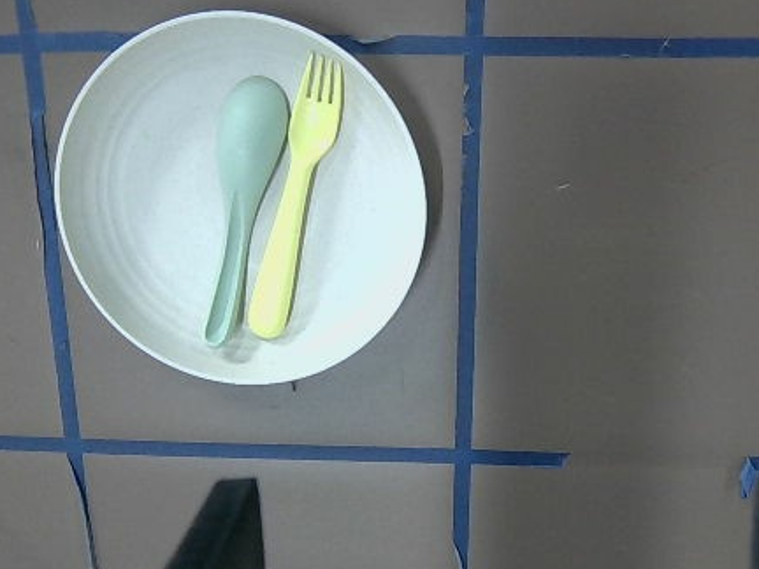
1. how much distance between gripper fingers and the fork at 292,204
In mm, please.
320 millimeters
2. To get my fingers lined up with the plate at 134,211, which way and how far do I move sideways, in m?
left 0.20 meters
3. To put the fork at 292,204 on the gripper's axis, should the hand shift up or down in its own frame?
up
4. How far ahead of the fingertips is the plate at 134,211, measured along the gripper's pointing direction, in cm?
31 centimeters
